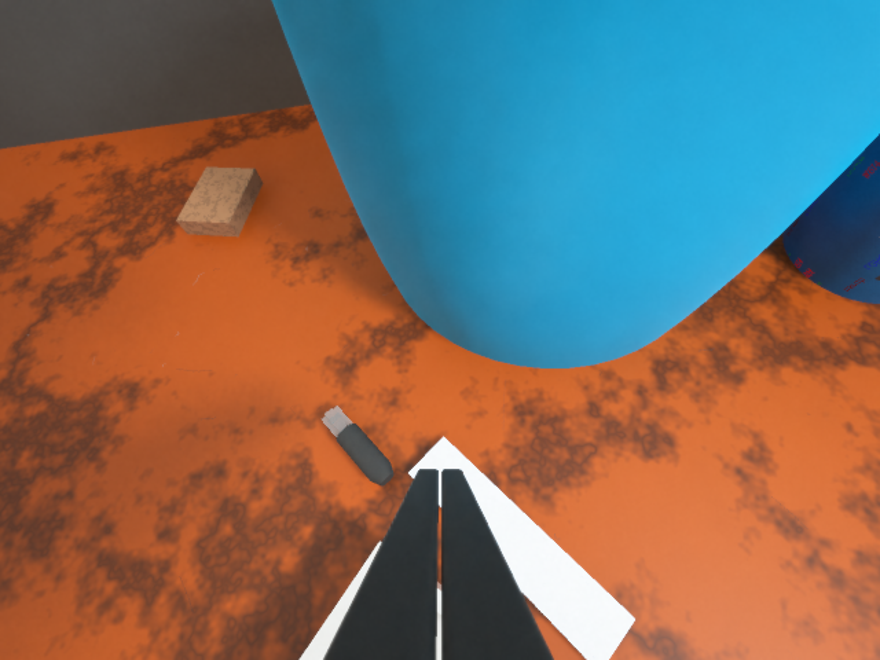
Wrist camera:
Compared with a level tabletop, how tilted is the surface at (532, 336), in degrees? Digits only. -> 83
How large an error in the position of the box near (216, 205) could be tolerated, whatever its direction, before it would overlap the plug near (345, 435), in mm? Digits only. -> 169
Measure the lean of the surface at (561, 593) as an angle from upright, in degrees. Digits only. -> 90
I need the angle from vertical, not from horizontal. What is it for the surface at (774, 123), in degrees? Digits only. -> 1
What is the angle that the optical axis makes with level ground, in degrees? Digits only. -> 60
